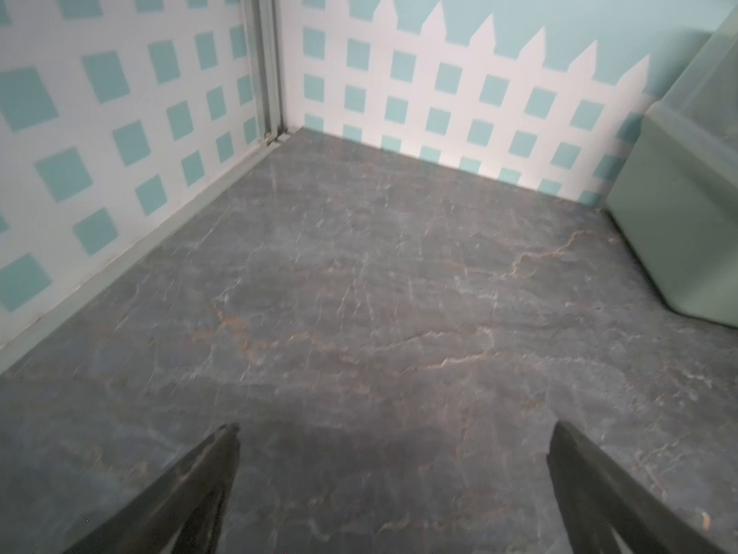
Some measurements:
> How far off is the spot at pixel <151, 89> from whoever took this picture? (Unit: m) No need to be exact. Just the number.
0.29
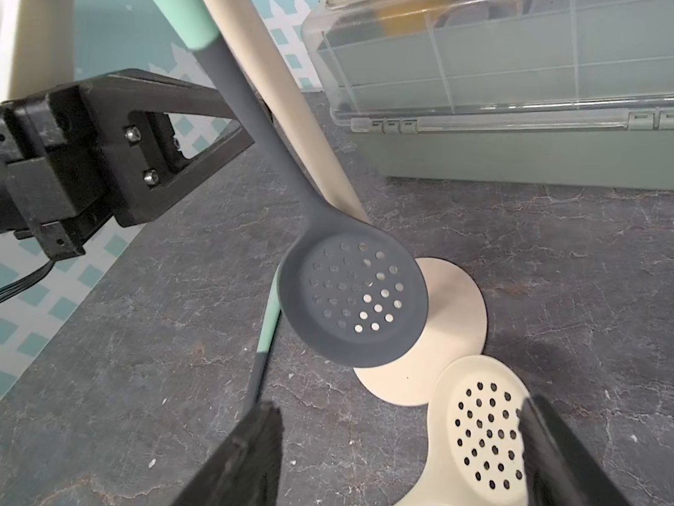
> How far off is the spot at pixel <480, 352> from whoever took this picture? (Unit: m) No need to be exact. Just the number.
0.36
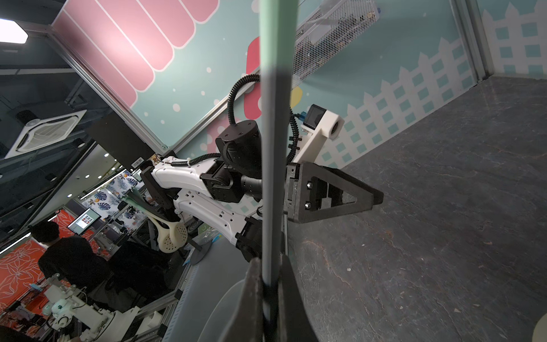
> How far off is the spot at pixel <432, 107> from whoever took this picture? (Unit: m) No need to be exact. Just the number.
0.65
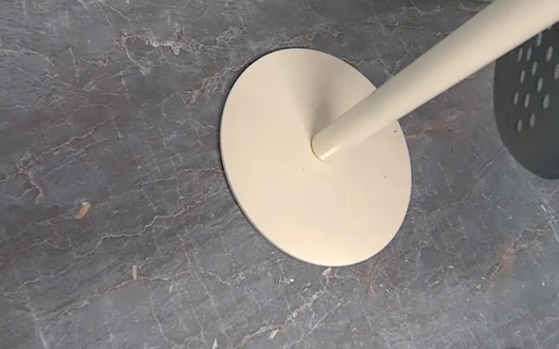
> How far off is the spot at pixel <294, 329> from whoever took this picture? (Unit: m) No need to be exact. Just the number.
0.26
